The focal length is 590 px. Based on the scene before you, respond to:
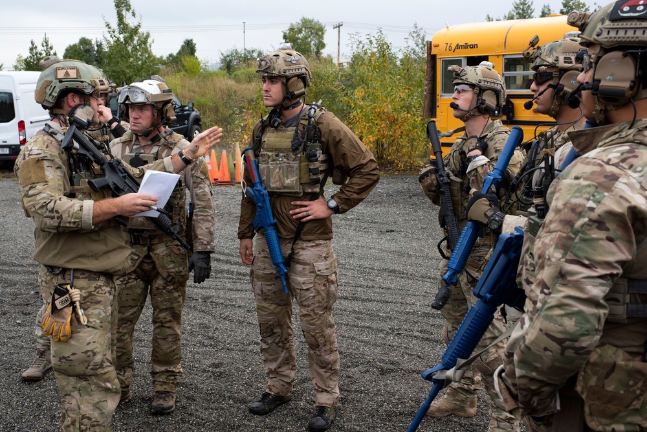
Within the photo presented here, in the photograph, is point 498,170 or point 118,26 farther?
point 118,26

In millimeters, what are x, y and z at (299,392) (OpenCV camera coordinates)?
(-175, 1301, 4324)

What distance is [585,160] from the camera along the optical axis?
180 cm

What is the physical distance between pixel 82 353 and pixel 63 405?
332 mm

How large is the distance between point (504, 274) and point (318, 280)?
1810 millimetres

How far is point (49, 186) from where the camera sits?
123 inches

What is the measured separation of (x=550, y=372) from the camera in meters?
1.81

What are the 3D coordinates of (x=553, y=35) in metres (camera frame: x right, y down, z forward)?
(4.00, -3.13, 10.18)

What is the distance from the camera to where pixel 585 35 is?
196cm

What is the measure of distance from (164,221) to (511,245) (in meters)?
2.39

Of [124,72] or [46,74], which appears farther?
[124,72]

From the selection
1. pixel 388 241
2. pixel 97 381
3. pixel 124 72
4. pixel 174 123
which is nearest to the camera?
pixel 97 381

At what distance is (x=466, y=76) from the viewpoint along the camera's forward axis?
413 cm

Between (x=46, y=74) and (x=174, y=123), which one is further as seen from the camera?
(x=174, y=123)

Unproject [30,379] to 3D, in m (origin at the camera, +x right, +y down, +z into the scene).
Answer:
(-2.23, 1.24, 4.45)

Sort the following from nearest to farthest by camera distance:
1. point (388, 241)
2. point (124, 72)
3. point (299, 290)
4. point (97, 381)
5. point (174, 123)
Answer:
point (97, 381) < point (299, 290) < point (388, 241) < point (174, 123) < point (124, 72)

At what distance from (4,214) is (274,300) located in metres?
8.54

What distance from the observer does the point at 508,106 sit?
10.8 meters

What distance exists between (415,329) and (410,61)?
1112 cm

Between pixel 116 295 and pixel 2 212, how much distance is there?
29.0 ft

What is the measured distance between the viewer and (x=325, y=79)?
16828 millimetres

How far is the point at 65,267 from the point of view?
3.20 metres

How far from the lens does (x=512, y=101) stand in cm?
1082
